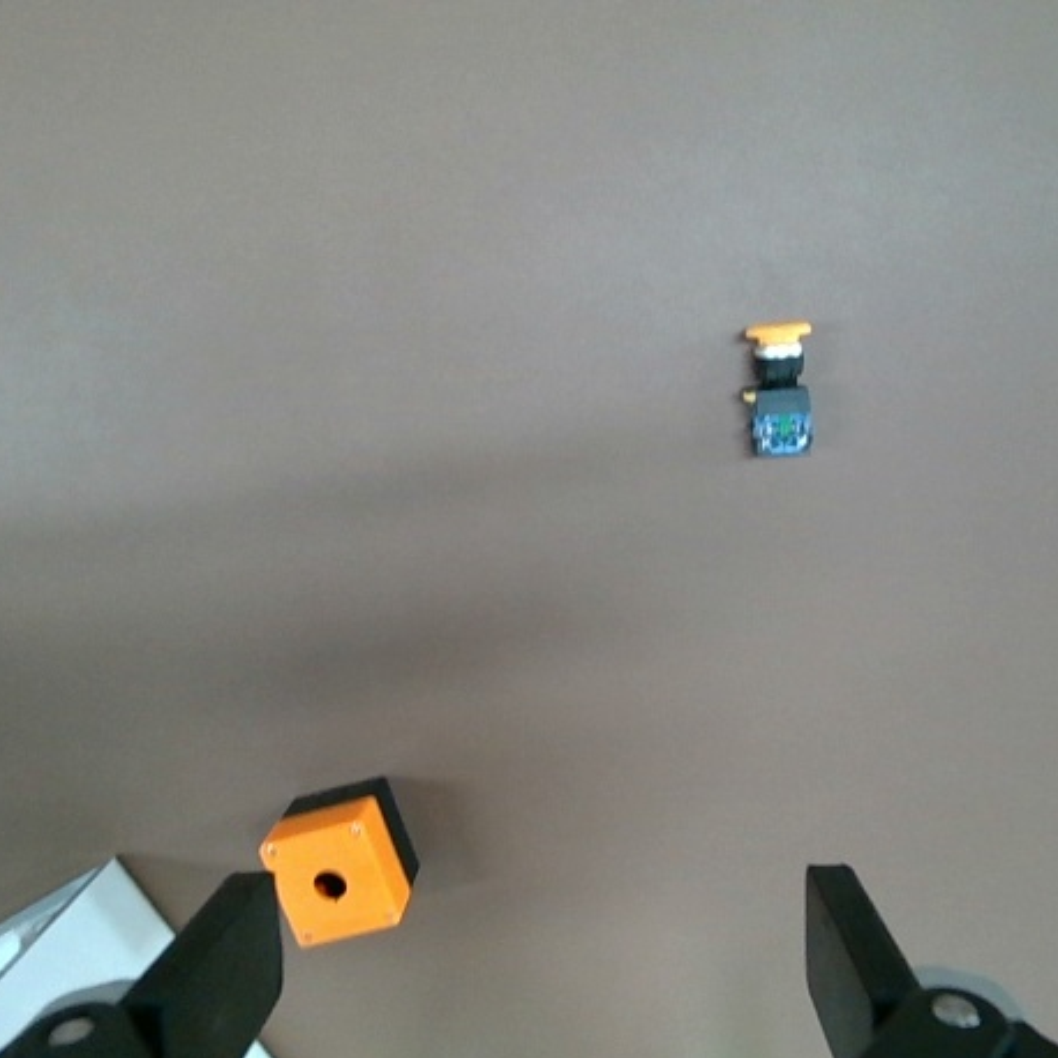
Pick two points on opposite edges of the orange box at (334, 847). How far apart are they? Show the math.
Actual size ≈ 9.6 cm
Edge pixels: (317, 795), (363, 933)
Apparent size = √((363 - 317)² + (933 - 795)²) = 145 px
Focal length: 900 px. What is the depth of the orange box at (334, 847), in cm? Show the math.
Depth = focal length × actual size / apparent size = 900 × 9.6 / 145 = 59.6 cm
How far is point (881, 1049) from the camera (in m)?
0.102
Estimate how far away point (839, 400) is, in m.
0.556
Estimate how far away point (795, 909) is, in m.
0.642
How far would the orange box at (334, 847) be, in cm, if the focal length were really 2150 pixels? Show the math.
Depth = focal length × actual size / apparent size = 2150 × 9.6 / 145 = 142.3 cm
